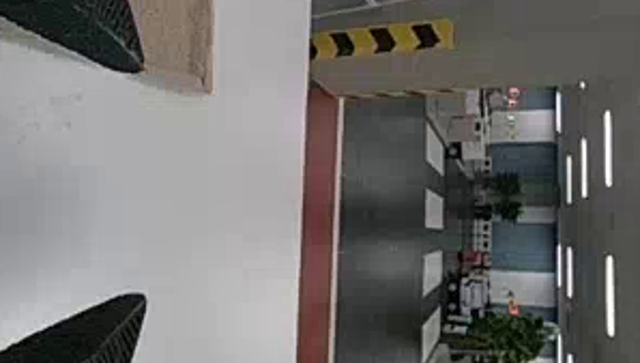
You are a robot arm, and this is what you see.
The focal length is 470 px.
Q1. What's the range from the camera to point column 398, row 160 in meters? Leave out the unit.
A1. 4.91

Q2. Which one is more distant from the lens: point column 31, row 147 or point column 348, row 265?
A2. point column 348, row 265

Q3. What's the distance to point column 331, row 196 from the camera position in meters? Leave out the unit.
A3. 2.99

